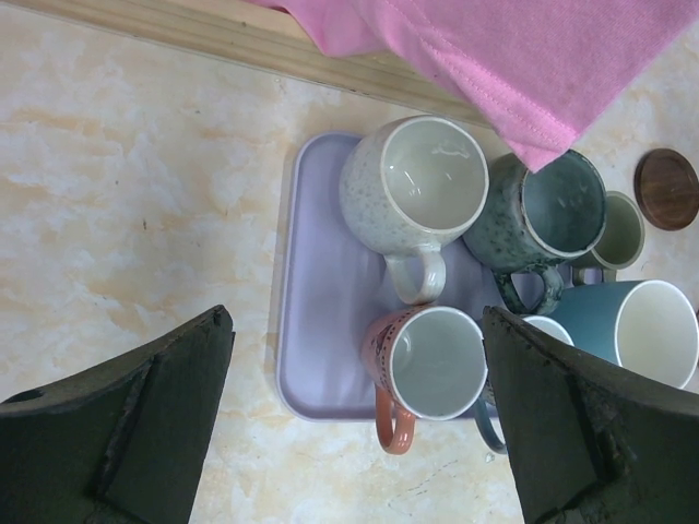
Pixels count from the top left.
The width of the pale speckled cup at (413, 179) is 9 centimeters.
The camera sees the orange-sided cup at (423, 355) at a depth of 32 centimeters.
